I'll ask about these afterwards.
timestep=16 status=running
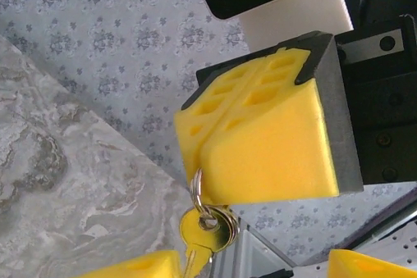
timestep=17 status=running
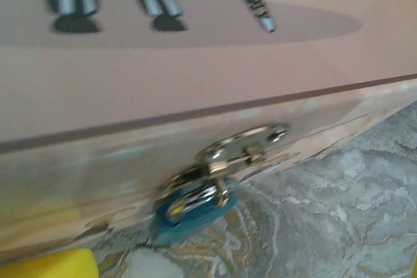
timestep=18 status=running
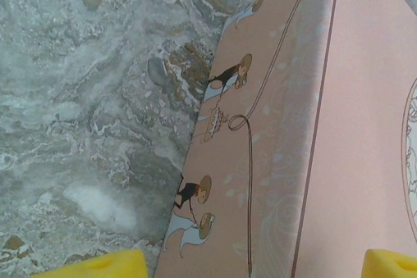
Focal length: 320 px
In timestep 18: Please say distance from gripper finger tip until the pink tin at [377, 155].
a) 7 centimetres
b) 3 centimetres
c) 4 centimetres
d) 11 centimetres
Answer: a
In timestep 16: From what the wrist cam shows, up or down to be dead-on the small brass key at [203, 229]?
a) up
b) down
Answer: a
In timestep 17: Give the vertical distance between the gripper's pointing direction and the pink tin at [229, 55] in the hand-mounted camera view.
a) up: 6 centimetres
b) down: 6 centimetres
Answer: a
